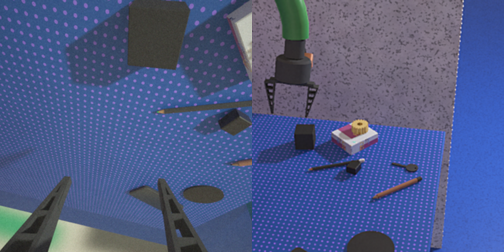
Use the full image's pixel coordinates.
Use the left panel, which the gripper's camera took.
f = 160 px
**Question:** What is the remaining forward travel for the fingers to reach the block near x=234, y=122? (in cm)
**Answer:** about 9.1 centimetres

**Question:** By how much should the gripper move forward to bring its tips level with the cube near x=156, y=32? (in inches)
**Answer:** about 2.4 inches

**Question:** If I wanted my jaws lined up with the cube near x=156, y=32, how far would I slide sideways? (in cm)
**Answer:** right: 3.1 centimetres

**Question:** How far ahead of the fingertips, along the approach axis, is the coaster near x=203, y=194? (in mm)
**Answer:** about 146 millimetres

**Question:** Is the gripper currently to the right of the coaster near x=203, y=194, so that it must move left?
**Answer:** no

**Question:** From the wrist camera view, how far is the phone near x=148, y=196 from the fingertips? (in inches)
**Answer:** about 12.7 inches

